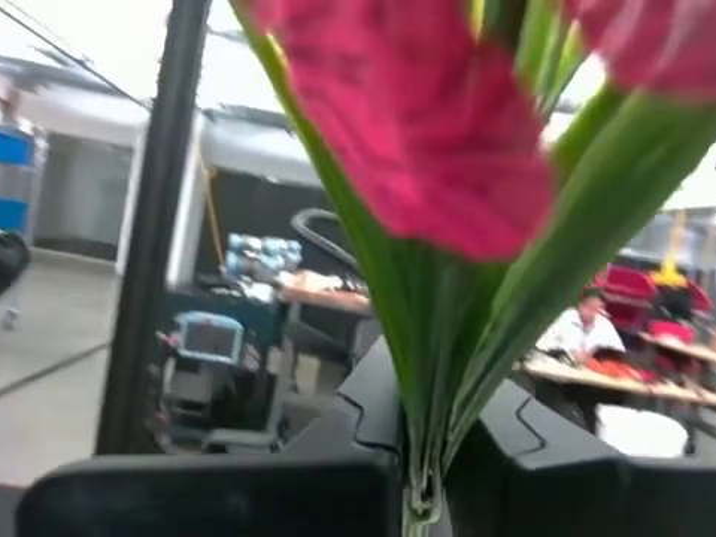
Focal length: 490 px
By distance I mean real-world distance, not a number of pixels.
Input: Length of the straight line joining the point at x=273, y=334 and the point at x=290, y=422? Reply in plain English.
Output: The point at x=273, y=334 and the point at x=290, y=422 are 68.3 centimeters apart.
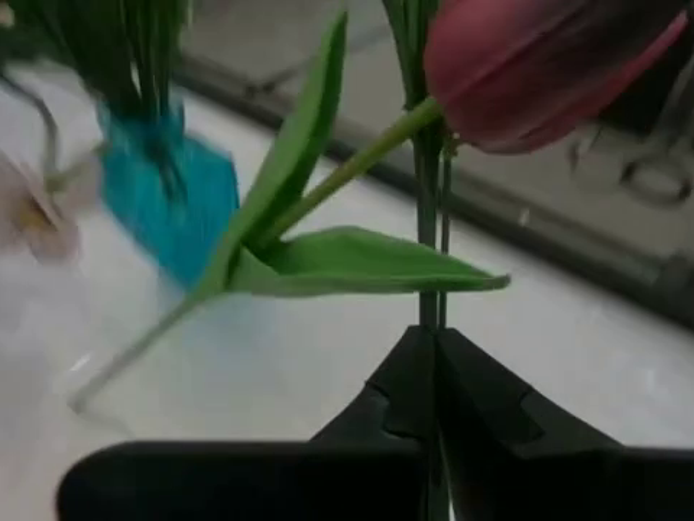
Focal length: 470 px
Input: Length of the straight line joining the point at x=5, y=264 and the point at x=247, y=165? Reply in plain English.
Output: The point at x=5, y=264 and the point at x=247, y=165 are 20.5 centimeters apart.
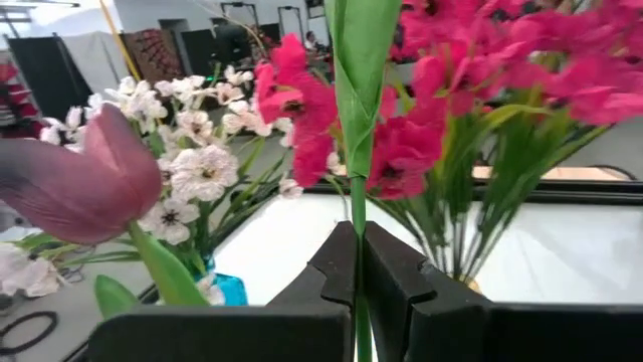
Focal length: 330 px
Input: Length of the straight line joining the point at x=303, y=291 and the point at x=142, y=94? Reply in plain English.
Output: The point at x=303, y=291 and the point at x=142, y=94 are 29.2 centimeters apart.
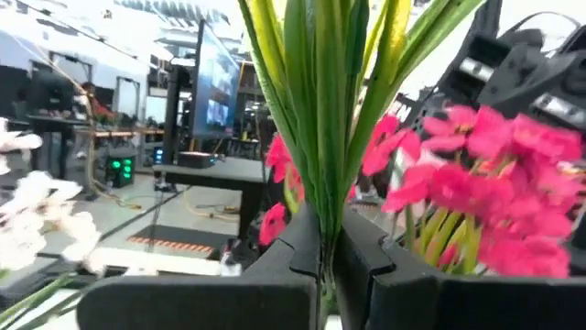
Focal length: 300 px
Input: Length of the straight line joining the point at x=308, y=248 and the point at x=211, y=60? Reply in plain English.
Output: The point at x=308, y=248 and the point at x=211, y=60 are 119.5 centimeters apart.
